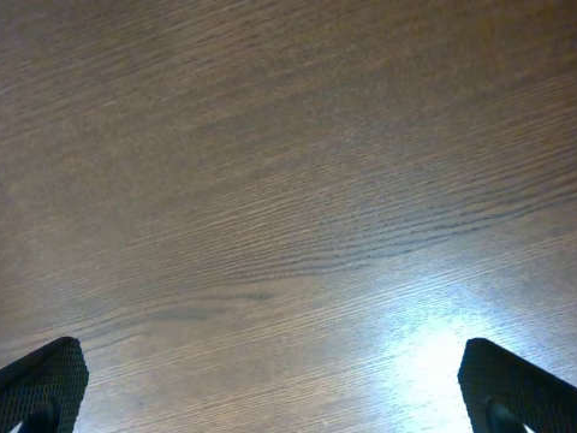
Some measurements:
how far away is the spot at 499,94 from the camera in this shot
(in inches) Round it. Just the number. 11
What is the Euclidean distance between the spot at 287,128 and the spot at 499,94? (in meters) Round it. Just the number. 0.14
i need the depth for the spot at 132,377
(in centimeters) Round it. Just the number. 30
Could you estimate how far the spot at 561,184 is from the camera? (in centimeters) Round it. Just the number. 28
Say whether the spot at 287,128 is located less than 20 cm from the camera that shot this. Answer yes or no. no
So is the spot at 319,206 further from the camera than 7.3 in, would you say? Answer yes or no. yes
